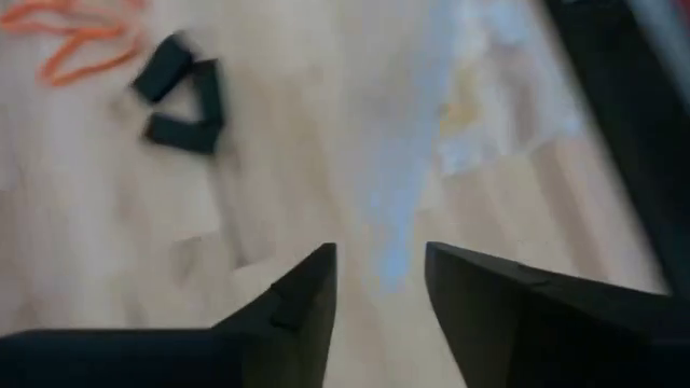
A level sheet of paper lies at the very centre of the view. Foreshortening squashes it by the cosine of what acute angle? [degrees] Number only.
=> 17
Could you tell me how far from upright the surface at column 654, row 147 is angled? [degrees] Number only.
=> 83
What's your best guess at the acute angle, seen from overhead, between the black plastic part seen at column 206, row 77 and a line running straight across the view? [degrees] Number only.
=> 82
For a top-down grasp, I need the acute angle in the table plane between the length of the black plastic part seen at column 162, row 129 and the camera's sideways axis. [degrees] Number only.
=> 13
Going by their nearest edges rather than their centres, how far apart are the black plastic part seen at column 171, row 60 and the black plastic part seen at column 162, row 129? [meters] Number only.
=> 0.01
